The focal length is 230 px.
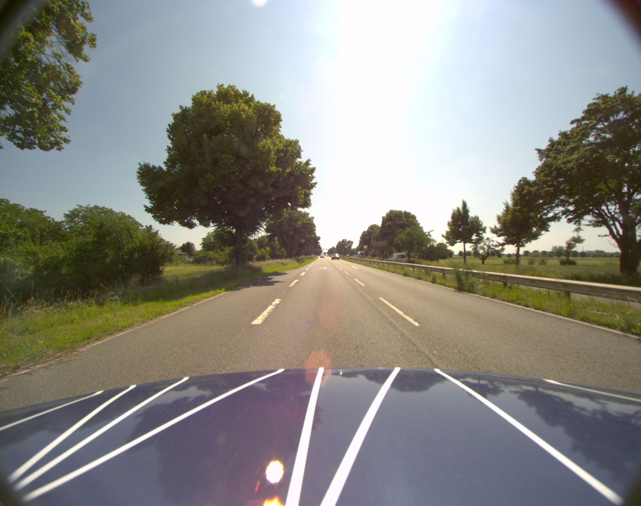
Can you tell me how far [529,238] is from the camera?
2478 centimetres

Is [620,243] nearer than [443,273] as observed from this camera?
No

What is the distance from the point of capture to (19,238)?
9626 millimetres

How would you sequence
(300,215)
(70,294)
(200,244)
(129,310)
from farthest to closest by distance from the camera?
(200,244)
(300,215)
(70,294)
(129,310)

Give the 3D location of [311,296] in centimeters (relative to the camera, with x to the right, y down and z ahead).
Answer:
(-41, 162, 894)

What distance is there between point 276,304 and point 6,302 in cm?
1201

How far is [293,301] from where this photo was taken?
8111 millimetres

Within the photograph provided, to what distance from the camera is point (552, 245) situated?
169 feet

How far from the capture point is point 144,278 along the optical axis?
57.2ft

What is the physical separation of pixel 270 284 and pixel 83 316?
7.69 metres

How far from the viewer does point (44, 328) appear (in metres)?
5.57

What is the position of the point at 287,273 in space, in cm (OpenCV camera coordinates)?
(-294, 157, 1959)

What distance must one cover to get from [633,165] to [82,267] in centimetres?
3151

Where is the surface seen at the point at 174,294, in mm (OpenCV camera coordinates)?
(-6319, 1661, 9658)

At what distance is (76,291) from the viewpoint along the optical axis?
12774 mm

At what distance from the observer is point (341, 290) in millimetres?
10124

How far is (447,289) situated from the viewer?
977 cm

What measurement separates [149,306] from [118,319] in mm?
1627

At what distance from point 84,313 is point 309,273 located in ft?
45.9

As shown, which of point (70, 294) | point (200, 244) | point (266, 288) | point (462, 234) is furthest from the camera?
point (200, 244)

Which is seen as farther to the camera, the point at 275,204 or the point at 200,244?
the point at 200,244

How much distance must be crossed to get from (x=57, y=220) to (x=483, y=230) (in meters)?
91.1

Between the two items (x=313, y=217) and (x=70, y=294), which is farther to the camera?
(x=313, y=217)
